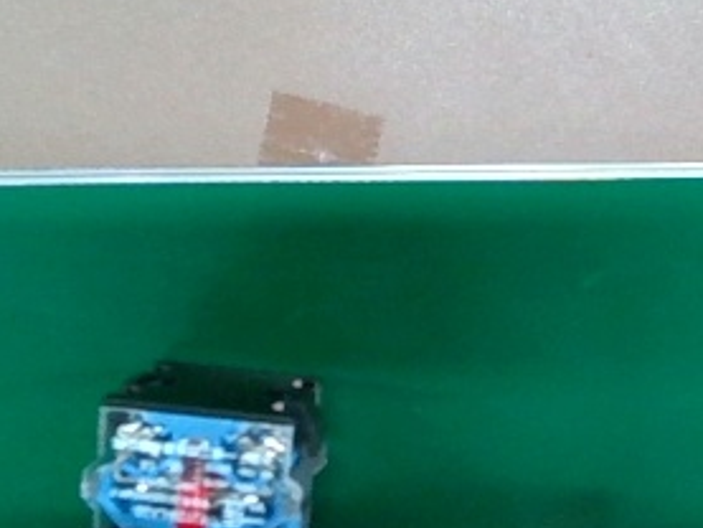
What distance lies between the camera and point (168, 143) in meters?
0.259

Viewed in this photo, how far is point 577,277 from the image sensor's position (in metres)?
0.178

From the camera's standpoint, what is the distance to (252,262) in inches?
7.36

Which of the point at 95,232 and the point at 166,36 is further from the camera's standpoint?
the point at 166,36

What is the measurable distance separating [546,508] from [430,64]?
0.377 feet

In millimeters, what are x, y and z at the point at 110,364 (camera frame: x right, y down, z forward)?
(-45, 19, 195)

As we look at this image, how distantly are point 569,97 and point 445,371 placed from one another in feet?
0.300

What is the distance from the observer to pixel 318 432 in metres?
0.183

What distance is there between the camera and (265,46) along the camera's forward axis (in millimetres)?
251

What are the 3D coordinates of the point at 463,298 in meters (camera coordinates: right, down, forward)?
(0.021, 0.006, 0.182)

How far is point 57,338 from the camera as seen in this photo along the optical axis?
195 millimetres

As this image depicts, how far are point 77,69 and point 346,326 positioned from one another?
0.387 ft

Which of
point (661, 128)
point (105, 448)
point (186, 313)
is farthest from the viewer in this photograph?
point (661, 128)

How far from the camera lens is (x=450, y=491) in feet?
0.619

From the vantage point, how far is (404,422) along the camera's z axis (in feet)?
0.616

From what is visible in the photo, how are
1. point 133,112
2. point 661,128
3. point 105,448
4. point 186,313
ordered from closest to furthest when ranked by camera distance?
point 105,448, point 186,313, point 661,128, point 133,112

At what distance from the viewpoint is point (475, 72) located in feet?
0.800

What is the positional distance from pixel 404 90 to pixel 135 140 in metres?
0.071

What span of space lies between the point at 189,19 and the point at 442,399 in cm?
12.5

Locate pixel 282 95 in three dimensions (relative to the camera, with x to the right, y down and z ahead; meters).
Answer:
(-0.017, -0.043, 0.252)

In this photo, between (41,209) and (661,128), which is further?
(661,128)

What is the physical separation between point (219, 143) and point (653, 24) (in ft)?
0.374
